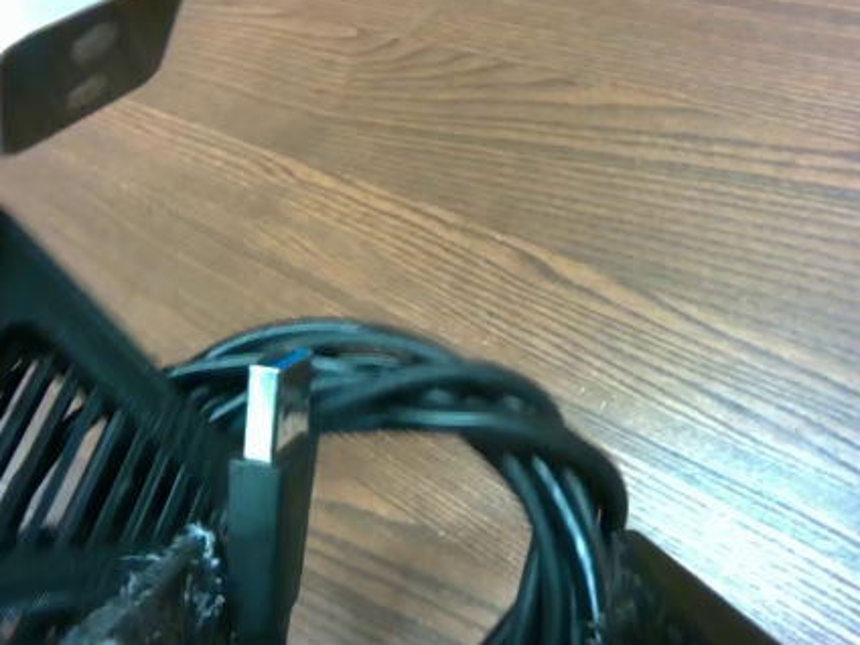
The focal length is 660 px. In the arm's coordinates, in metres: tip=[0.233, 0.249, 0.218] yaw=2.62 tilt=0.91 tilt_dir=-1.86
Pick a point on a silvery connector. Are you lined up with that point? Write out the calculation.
Silvery connector: at (43, 29)
Where the gripper would land if it went straight down: (576, 611)
Error right in the picture ≈ -0.055 m
Error up in the picture ≈ 0.080 m
Picture right, in the arm's axes = (cos(yaw), sin(yaw)) = (cos(2.62), sin(2.62)) = (-0.867, 0.498)
Picture up, in the arm's axes = (-sin(yaw), cos(yaw)) = (-0.498, -0.867)
Move = error right × picture right + error up × picture up = -0.055 × (-0.867, 0.498) + 0.080 × (-0.498, -0.867) = (0.008, -0.097) m
Goal = tip + move = (0.233, 0.249) + (0.008, -0.097) = (0.241, 0.152) m
Distance to move = √(0.008² + (-0.097)²) = 0.097 m
Lined up (within 0.02 m)? 0.097 ≥ 0.02, so no
